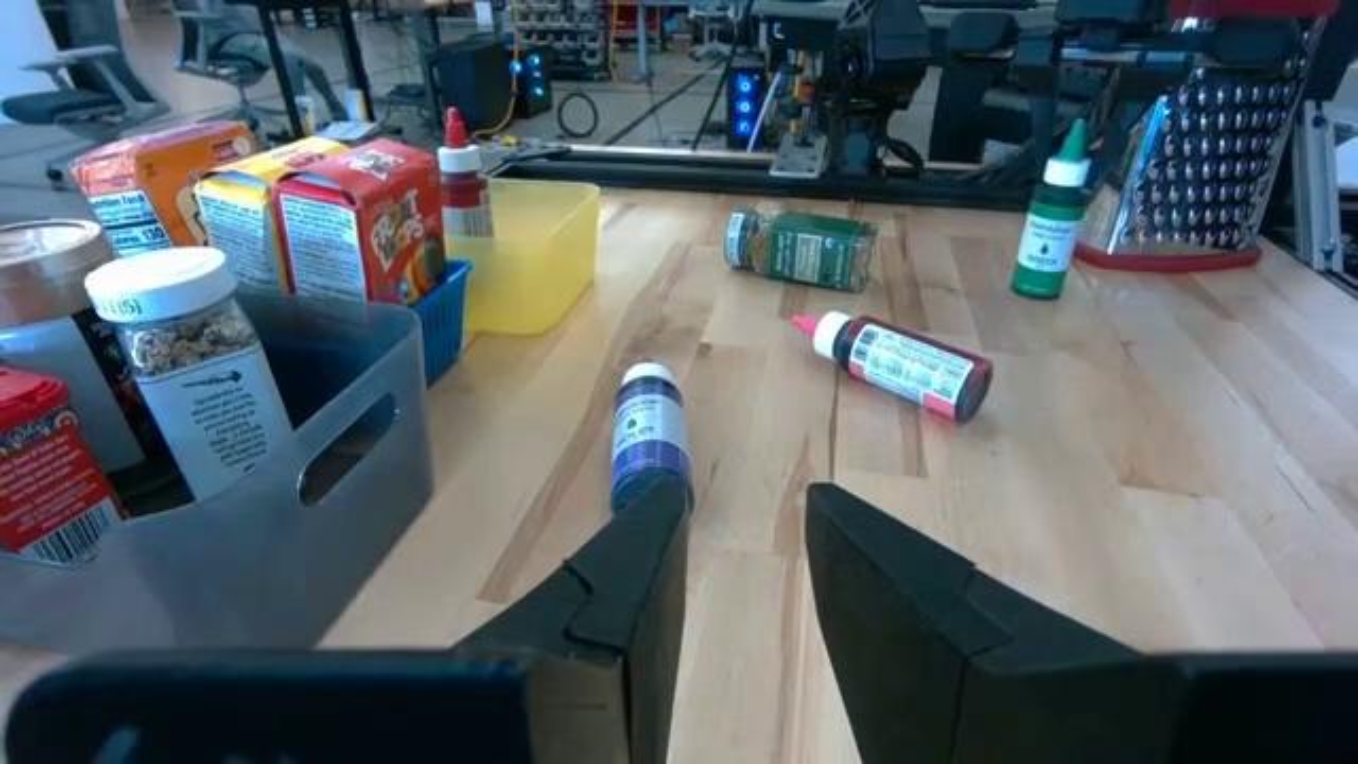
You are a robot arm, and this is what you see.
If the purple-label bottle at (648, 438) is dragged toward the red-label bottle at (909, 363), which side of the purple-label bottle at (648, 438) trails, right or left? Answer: left
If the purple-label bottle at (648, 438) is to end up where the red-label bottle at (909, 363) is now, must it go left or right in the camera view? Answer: right
